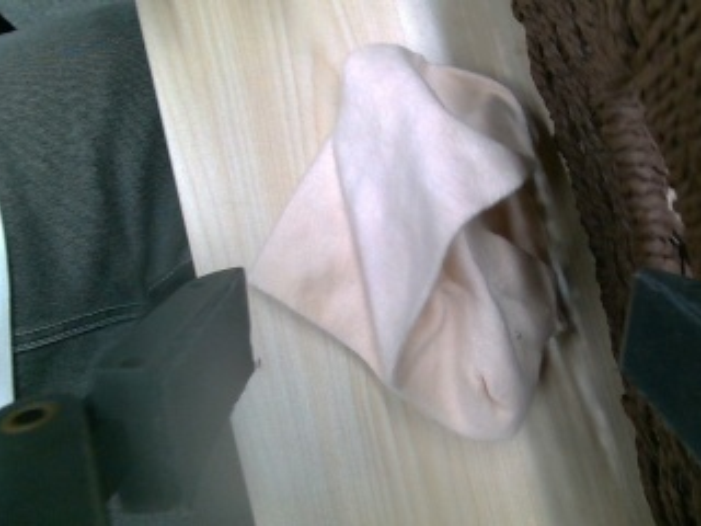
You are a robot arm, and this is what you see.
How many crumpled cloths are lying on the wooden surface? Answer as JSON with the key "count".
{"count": 1}
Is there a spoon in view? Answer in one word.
No
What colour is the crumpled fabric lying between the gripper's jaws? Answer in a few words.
Pale peach pink
What's the distance to the peach cloth seen at [423, 286] from the camera position in cm?
I'd say 13.0 cm.
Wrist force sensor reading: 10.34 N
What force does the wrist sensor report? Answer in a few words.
10.34 N
the depth at the spot at [25, 145] in cm?
Its depth is about 28.5 cm.
how far is the spot at [119, 402] from the spot at [154, 207] in real life
[cm]
Straight line: 26.2 cm.
